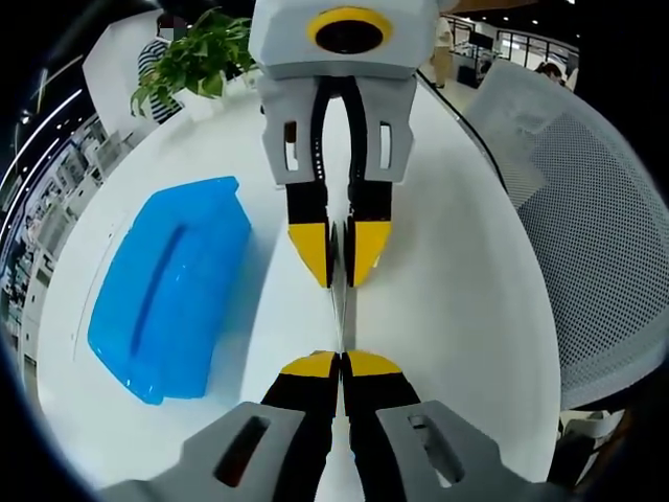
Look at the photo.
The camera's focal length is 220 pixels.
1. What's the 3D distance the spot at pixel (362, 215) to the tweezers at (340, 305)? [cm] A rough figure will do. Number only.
6
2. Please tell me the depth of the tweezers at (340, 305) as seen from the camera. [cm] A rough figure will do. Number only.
14
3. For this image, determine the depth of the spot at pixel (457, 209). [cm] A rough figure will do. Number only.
18
